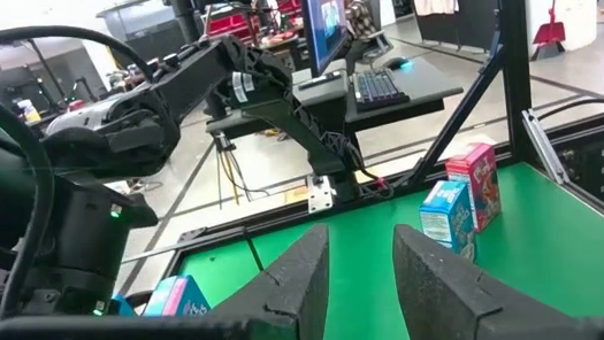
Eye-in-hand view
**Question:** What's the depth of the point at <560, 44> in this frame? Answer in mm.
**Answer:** Its depth is about 3624 mm.

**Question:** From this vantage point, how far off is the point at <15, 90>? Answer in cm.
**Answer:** That's 389.3 cm.

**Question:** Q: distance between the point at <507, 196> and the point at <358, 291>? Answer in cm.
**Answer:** It comes to 31.5 cm.

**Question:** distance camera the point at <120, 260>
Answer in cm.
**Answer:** Close to 25.4 cm.

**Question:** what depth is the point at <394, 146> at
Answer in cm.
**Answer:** About 305.3 cm from the camera.

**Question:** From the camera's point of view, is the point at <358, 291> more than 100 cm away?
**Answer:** No.

